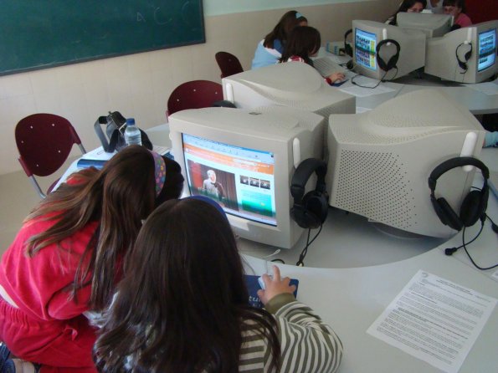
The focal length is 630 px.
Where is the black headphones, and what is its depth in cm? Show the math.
Pixel: (469, 201)
Opposite edges: (459, 157), (461, 228)
Span in pixels = √((461 - 459)² + (228 - 157)²) = 71 px
Physical span ≈ 16.9 cm
Distance = focal length · physical span / span in pixels = 630 · 16.9 / 71 = 150.0 cm
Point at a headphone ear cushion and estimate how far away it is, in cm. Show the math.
Pixel: (315, 208)
Opposite edges: (313, 191), (317, 227)
Span in pixels = √((317 - 313)² + (227 - 191)²) = 36 px
Physical span ≈ 8.6 cm
Distance = focal length · physical span / span in pixels = 630 · 8.6 / 36 = 150.5 cm
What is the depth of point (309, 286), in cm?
146.4
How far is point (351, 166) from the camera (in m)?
1.534
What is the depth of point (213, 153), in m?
1.561
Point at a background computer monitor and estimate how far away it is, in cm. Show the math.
Pixel: (402, 160)
Opposite edges: (330, 195), (479, 123)
Span in pixels = √((479 - 330)² + (195 - 123)²) = 165 px
Physical span ≈ 39.8 cm
Distance = focal length · physical span / span in pixels = 630 · 39.8 / 165 = 152.0 cm
